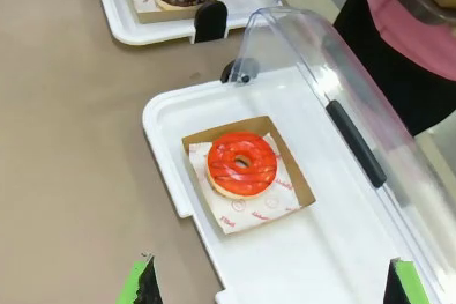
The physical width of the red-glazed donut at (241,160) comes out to 88 millimetres.
